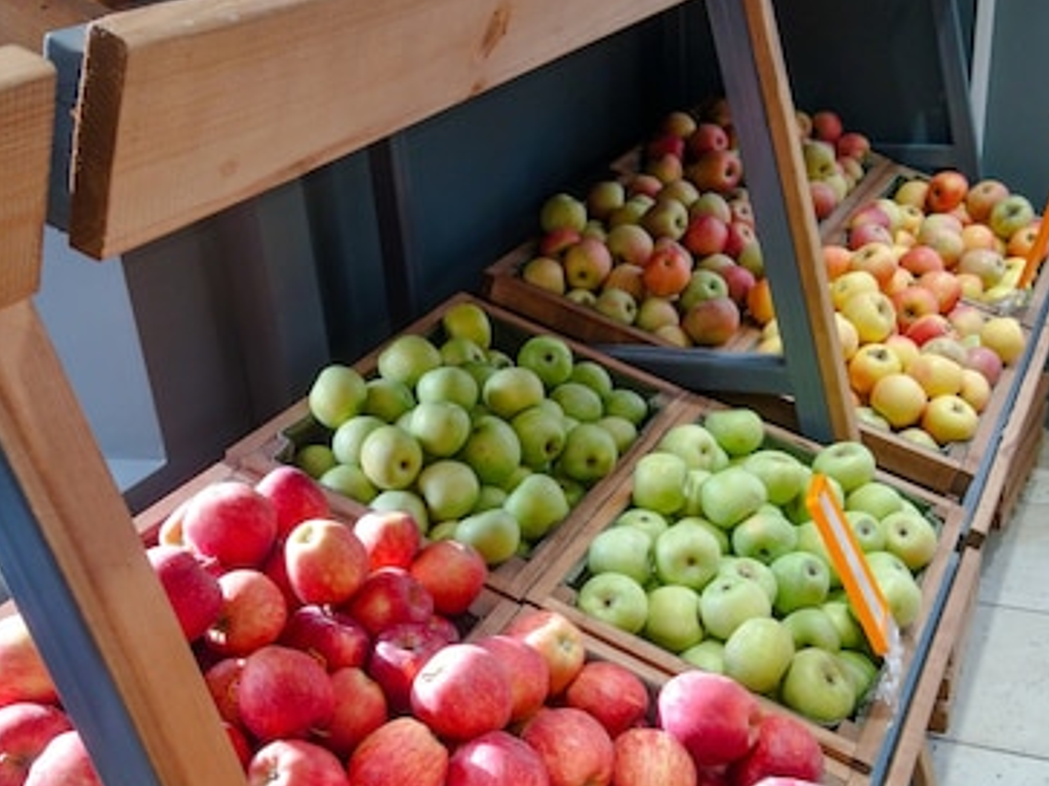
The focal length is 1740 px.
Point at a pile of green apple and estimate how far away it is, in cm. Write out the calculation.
Position in the image: (755, 562)
Opposite edges: (605, 524), (917, 611)
Apparent size = √((917 - 605)² + (611 - 524)²) = 324 px
True size ≈ 29.4 cm
Distance = focal length · true size / apparent size = 1740 · 29.4 / 324 = 157.9 cm
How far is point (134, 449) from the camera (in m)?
1.70
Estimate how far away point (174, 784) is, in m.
0.78
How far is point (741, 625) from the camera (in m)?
1.49
